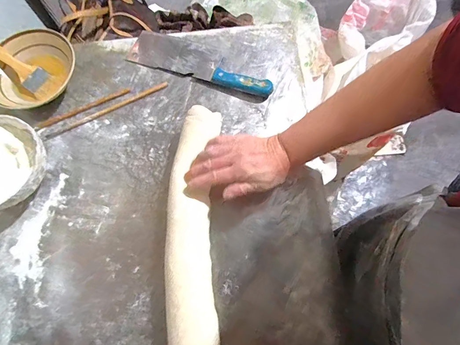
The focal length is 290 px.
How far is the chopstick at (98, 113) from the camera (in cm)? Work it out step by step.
Opposite edges: (42, 139), (167, 84)
True span across the line of sight: about 25.2 cm
Span in the image = sqrt((167 - 42)^2 + (139 - 84)^2) = 137 px
Distance = focal length * true span / span in the image = 290 * 25.2 / 137 = 53.3 cm
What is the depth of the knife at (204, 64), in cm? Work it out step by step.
Opposite edges: (133, 44), (272, 83)
True span across the line of sight: about 27.1 cm
Span in the image = sqrt((272 - 133)^2 + (83 - 44)^2) = 144 px
Distance = focal length * true span / span in the image = 290 * 27.1 / 144 = 54.6 cm
